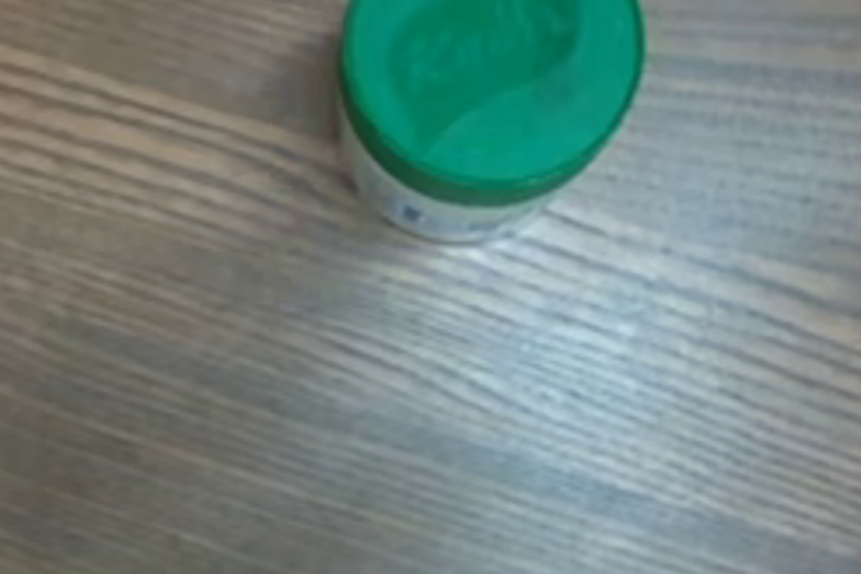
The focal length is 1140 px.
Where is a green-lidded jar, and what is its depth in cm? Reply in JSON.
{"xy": [491, 61], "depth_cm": 24.4}
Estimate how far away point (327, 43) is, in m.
0.335
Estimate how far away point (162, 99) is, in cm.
33.6
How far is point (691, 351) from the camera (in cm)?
31.6
